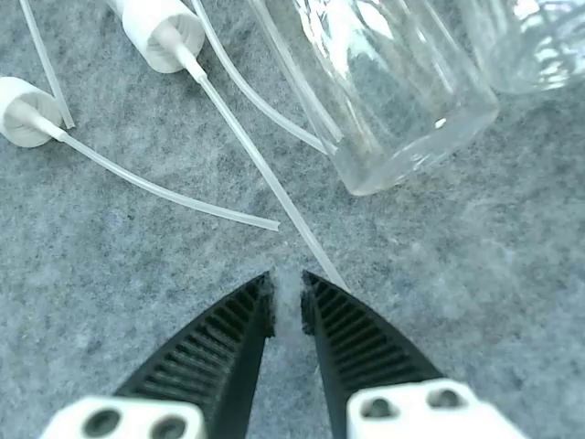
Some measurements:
Say the depth of the dip tube at (269,175).
A) 47.4 cm B) 14.0 cm C) 25.7 cm D) 7.6 cm
Answer: B
Range to the grey mat at (110,273)?
A) 15.5 cm B) 29.9 cm
Answer: A
the depth at pixel (205,217)?
A) 14.6 cm B) 23.6 cm C) 9.0 cm
Answer: A
